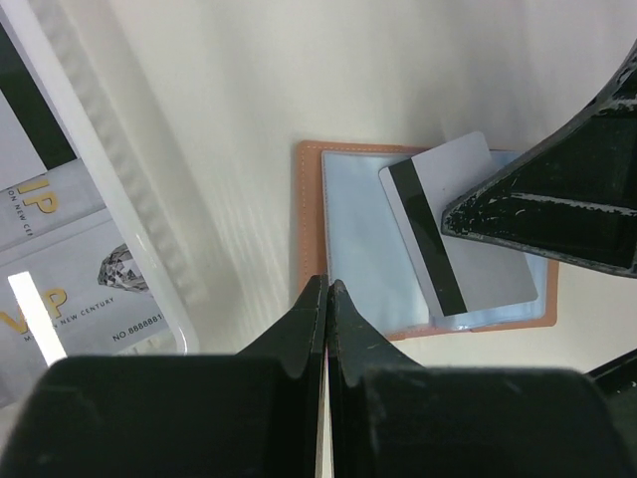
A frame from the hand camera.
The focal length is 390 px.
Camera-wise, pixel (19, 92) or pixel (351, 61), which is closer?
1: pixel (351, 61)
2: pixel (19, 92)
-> 2
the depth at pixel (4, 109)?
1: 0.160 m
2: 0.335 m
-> 1
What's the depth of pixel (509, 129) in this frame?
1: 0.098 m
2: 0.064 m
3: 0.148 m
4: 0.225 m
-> 4
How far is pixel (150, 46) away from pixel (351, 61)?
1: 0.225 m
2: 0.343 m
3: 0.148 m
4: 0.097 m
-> 4
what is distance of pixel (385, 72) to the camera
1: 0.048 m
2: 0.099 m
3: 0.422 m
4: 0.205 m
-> 4
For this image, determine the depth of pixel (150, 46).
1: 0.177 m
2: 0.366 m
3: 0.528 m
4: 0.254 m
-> 1
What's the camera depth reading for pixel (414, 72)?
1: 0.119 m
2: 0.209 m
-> 2
